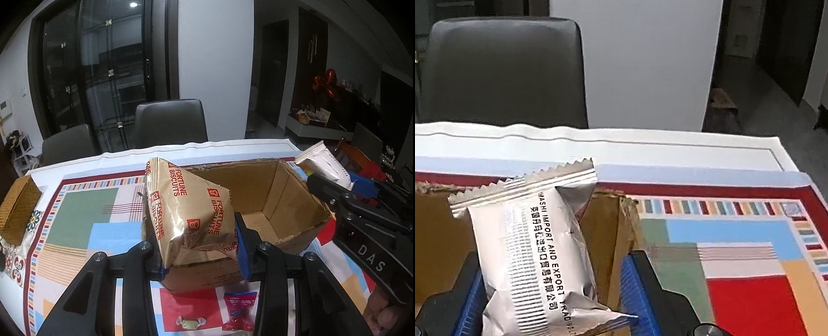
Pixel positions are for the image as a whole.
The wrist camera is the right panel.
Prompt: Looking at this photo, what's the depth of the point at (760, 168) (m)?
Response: 0.57m from the camera.

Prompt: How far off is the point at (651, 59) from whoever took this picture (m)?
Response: Maybe 1.32m.

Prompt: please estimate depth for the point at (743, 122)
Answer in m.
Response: Approximately 2.29m.

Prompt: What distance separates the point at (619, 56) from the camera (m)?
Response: Close to 1.30m.

